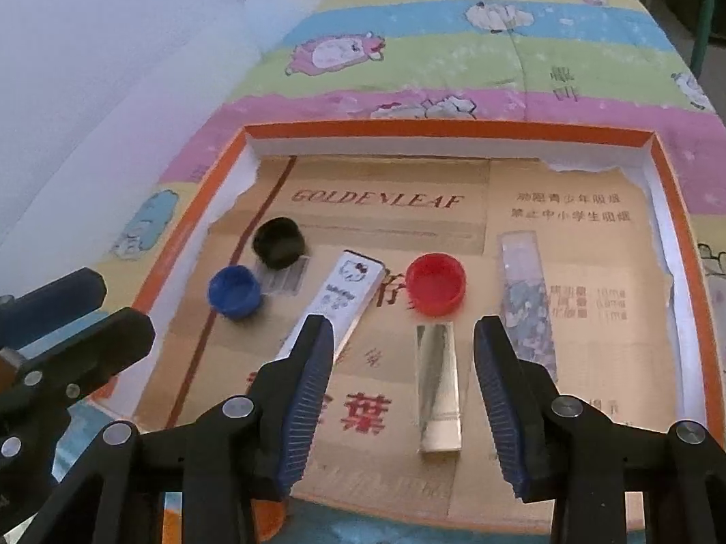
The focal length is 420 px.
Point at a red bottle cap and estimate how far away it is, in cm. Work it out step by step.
Pixel: (437, 284)
Opposite edges: (405, 285), (466, 285)
Size in the image = 466 - 405 = 61 px
Actual size ≈ 3.1 cm
Distance from the camera = focal length × actual size / size in the image = 420 × 3.1 / 61 = 21.3 cm
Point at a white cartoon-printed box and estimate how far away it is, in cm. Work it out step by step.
Pixel: (340, 303)
Opposite edges: (312, 299), (355, 327)
Size in the image = √((355 - 312)² + (327 - 299)²) = 51 px
Actual size ≈ 2.6 cm
Distance from the camera = focal length × actual size / size in the image = 420 × 2.6 / 51 = 21.4 cm
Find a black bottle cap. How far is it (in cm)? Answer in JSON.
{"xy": [280, 242], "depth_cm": 23.9}
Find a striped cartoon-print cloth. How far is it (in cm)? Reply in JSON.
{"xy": [483, 51], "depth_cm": 40.3}
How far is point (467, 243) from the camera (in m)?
0.236
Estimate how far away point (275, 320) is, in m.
0.218
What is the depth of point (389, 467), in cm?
16.2
